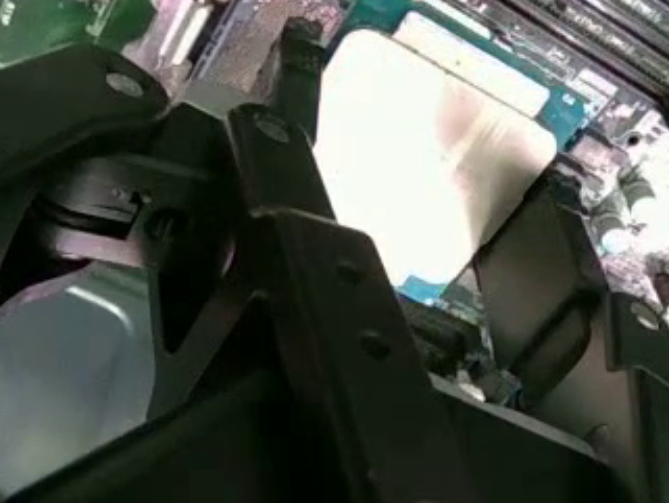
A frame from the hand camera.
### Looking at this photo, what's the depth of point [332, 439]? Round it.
3 inches

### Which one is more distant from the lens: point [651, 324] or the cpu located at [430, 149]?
The cpu located at [430, 149]

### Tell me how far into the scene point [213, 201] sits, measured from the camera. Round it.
4 inches

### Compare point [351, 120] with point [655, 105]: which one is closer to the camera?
Point [351, 120]

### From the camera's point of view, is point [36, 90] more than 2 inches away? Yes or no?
Yes

